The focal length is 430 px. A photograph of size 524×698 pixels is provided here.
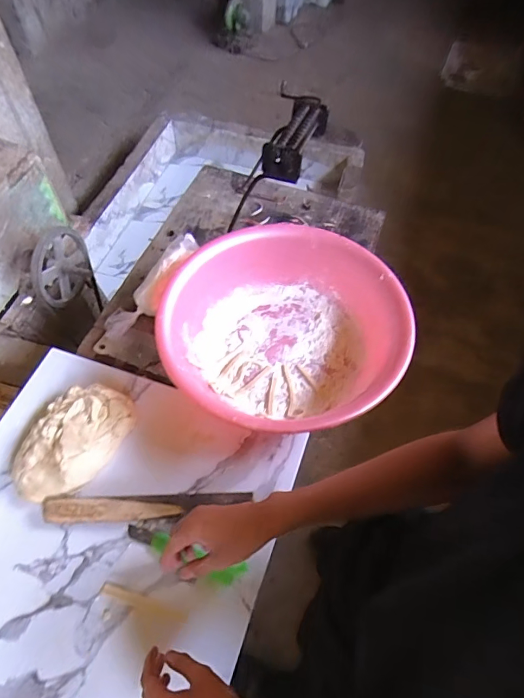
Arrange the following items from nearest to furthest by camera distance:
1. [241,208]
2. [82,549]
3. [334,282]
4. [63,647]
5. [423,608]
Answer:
[423,608] < [63,647] < [82,549] < [334,282] < [241,208]

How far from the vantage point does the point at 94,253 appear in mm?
2018

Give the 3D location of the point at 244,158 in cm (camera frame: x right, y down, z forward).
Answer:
(-9.4, -106.4, 243.3)

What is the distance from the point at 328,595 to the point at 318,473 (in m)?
1.06

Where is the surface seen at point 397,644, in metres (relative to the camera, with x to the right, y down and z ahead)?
(0.103, 0.224, 0.314)

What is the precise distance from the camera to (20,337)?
1.10 metres

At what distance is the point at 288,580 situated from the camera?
1360 millimetres

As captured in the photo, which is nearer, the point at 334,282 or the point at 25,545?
the point at 25,545

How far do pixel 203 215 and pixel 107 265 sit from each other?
119.0cm

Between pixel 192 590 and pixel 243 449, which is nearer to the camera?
pixel 192 590

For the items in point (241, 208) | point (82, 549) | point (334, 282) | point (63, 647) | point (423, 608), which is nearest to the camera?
point (423, 608)

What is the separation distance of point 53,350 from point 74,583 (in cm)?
40.0

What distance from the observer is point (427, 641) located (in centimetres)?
28.0

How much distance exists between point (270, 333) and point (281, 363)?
74mm

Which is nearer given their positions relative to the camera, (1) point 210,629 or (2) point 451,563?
(2) point 451,563

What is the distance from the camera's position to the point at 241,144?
93.82 inches

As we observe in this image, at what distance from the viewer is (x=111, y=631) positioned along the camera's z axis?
555mm

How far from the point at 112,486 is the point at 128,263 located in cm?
165.4

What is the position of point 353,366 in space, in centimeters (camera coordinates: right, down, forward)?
(17.0, 3.3, 78.5)

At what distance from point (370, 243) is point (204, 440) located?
0.61 metres

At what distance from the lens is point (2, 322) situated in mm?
1053

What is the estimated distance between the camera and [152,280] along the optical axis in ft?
2.69

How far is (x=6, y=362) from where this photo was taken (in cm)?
105.2
